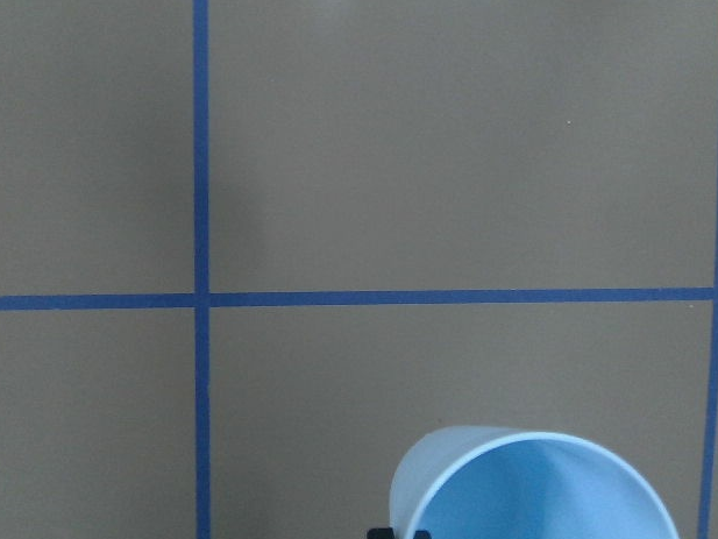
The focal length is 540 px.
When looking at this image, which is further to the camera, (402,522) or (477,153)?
(477,153)

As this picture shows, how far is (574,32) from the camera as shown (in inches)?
15.79

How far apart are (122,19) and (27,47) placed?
0.065 metres

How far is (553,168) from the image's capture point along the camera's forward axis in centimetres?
40.7

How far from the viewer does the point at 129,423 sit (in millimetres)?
383

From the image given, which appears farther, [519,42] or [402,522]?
[519,42]

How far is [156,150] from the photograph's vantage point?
37.2 cm

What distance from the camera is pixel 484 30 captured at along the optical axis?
1.288ft

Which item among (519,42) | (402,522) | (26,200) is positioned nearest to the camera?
(402,522)

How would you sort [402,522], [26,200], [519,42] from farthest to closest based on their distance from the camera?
[519,42] > [26,200] > [402,522]

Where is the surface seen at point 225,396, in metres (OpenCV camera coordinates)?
(-0.097, 0.092, 0.390)

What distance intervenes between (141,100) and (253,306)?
0.160 meters

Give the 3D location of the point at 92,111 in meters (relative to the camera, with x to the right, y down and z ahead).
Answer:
(-0.180, -0.107, 0.365)

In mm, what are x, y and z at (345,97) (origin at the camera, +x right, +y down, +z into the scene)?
(-10, -123, 384)

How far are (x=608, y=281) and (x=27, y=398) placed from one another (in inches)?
17.07

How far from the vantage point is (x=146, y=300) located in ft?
1.242

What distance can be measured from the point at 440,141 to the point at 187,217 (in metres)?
0.189

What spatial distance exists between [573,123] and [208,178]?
27.1 cm

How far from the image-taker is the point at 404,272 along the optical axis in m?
0.399

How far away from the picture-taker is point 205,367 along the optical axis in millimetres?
387

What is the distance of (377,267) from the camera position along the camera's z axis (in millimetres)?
396

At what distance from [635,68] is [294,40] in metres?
0.257

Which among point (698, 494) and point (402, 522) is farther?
point (698, 494)
